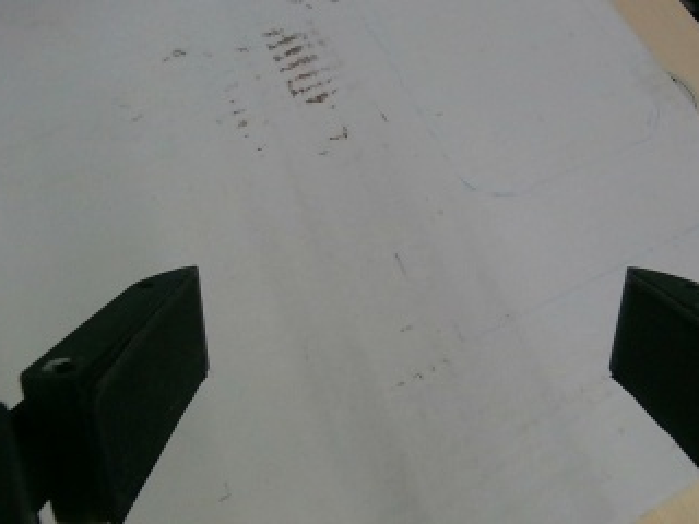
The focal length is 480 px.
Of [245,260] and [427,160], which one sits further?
[427,160]

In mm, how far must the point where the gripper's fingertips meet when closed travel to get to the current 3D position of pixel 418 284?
174

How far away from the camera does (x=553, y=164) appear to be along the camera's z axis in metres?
0.320

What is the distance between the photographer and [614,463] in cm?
25.5

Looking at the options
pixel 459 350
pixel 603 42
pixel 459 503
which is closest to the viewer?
pixel 459 503

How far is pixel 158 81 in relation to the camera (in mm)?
323

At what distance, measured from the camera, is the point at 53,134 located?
0.304 metres

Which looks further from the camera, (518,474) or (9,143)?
(9,143)

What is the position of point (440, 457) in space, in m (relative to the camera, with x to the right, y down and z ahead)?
(0.048, 0.104, 0.251)

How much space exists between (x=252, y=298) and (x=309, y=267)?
3.7 cm

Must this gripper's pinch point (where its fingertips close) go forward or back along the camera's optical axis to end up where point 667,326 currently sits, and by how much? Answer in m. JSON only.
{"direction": "back", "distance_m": 0.032}

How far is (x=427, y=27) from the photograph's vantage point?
0.357m

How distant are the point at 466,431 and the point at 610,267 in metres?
0.141

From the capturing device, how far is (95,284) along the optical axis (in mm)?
272

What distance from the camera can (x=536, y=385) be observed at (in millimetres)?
268

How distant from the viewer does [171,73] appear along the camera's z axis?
32.6 centimetres

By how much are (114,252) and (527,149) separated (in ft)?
0.894

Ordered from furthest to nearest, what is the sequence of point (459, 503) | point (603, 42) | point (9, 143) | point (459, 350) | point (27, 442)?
1. point (603, 42)
2. point (9, 143)
3. point (459, 350)
4. point (459, 503)
5. point (27, 442)

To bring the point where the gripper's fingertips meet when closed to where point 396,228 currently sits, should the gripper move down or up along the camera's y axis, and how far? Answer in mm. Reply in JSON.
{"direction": "up", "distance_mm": 28}

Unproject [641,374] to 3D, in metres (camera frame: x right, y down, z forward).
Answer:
(0.055, 0.021, 0.088)

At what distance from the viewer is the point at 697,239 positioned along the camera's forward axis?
30.8cm

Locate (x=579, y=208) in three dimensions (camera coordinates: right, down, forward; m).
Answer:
(0.153, -0.036, 0.310)

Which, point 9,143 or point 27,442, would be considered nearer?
point 27,442

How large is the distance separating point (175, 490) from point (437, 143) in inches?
10.13

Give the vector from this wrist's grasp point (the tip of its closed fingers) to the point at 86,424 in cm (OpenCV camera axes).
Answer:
(-4.6, 1.5, -5.0)

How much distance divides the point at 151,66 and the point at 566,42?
1.010 feet

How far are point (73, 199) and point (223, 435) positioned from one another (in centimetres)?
16.8
